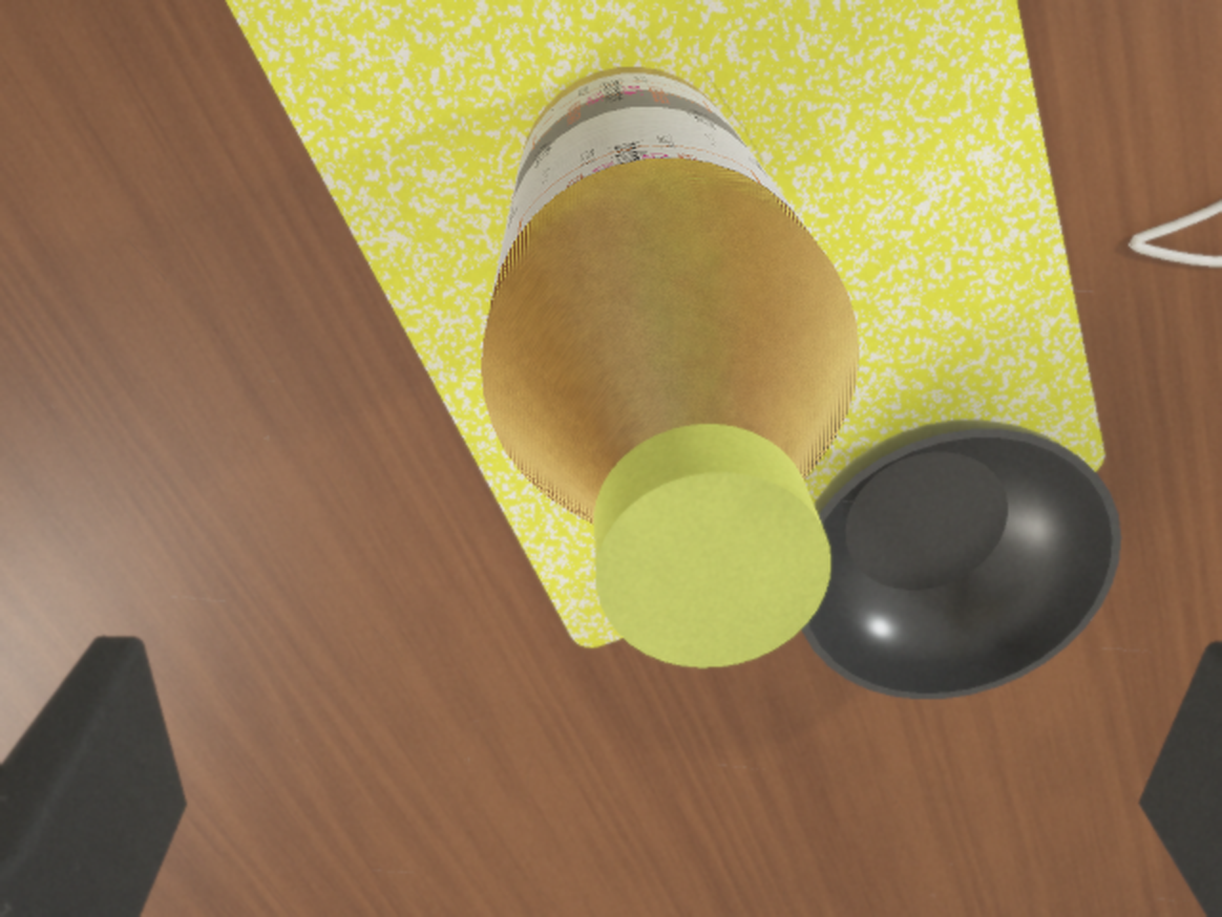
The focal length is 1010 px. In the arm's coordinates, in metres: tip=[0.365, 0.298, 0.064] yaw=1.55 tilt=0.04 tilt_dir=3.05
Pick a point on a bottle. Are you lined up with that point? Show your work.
Bottle: at (667, 360)
Going straight down, the gripper lands at: (649, 507)
Error right in the picture ≈ 0.004 m
Error up in the picture ≈ 0.007 m
Picture right, in the arm's axes = (cos(yaw), sin(yaw)) = (cos(1.55), sin(1.55)) = (0.021, 1.000)
Picture up, in the arm's axes = (-sin(yaw), cos(yaw)) = (-1.000, 0.021)
Move = error right · picture right + error up · picture up = 0.004 · (0.021, 1.000) + 0.007 · (-1.000, 0.021) = (-0.007, 0.004) m
Goal = tip + move = (0.365, 0.298) + (-0.007, 0.004) = (0.358, 0.302) m
Length of the move = √((-0.007)² + 0.004²) = 0.008 m
Lined up (within 0.02 m)? 0.008 < 0.02, so yes
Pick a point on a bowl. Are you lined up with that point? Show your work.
Bowl: at (961, 558)
Going straight down, the gripper lands at: (649, 507)
Error right in the picture ≈ 0.138 m
Error up in the picture ≈ -0.143 m
Picture right, in the arm's axes = (cos(yaw), sin(yaw)) = (cos(1.55), sin(1.55)) = (0.021, 1.000)
Picture up, in the arm's axes = (-sin(yaw), cos(yaw)) = (-1.000, 0.021)
Move = error right · picture right + error up · picture up = 0.138 · (0.021, 1.000) + (-0.143) · (-1.000, 0.021) = (0.146, 0.135) m
Goal = tip + move = (0.365, 0.298) + (0.146, 0.135) = (0.511, 0.433) m
Length of the move = √(0.146² + 0.135²) = 0.199 m
Lined up (within 0.02 m)? 0.199 ≥ 0.02, so no
